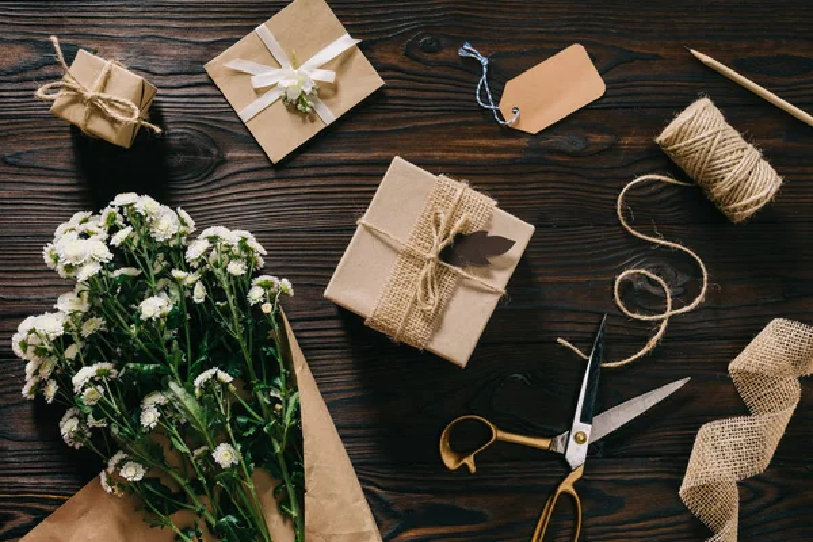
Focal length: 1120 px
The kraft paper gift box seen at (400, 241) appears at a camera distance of 821 millimetres.
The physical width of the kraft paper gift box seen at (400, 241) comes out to 141 millimetres.
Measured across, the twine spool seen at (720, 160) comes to 49 millimetres.
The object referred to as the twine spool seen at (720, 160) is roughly 95 millimetres long.
